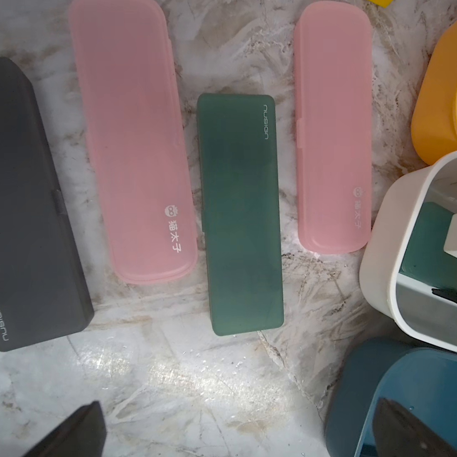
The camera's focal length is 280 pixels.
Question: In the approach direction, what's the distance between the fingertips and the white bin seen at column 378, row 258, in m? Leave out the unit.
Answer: 0.175

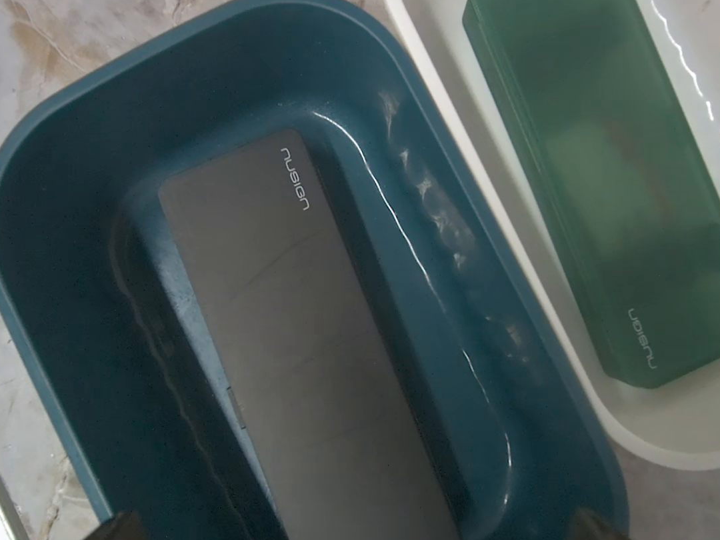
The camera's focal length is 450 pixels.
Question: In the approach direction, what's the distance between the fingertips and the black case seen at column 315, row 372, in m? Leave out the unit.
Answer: 0.097

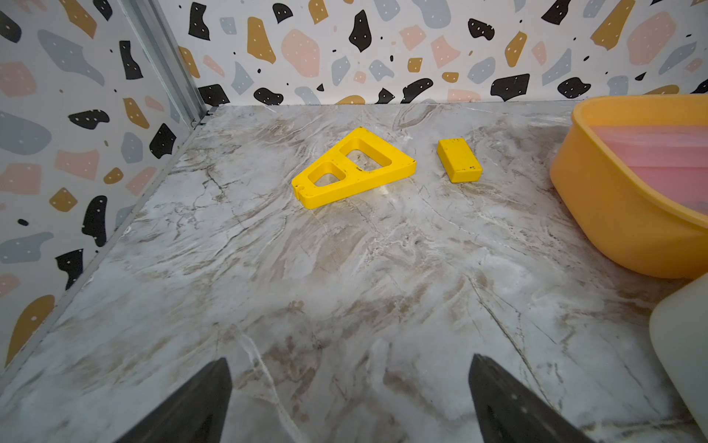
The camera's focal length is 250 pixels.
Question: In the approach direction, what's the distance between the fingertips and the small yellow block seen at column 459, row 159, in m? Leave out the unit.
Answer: 0.211

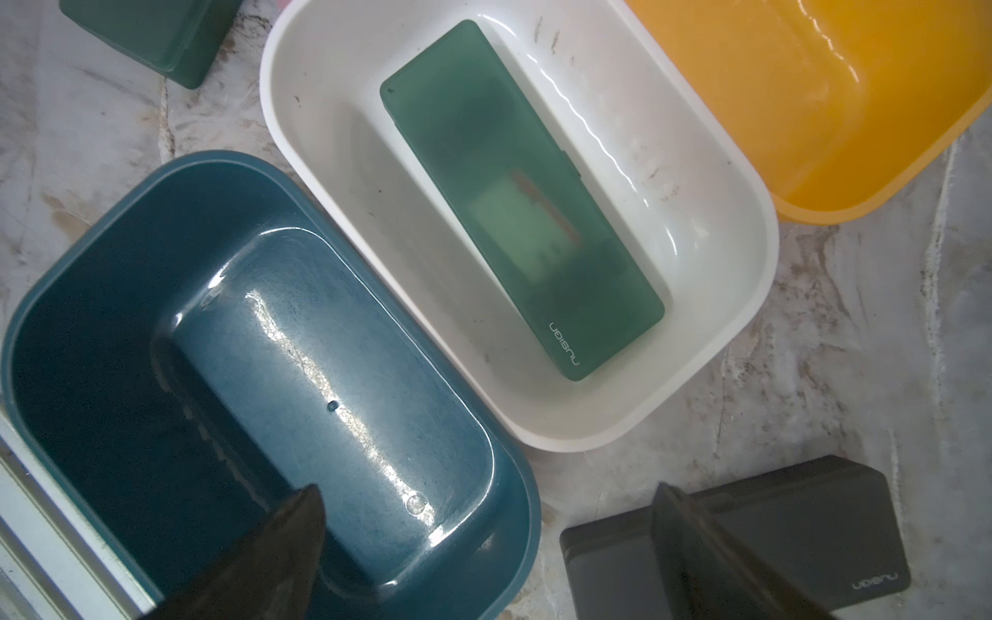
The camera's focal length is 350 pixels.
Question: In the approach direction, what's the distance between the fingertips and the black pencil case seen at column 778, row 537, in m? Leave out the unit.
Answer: 0.065

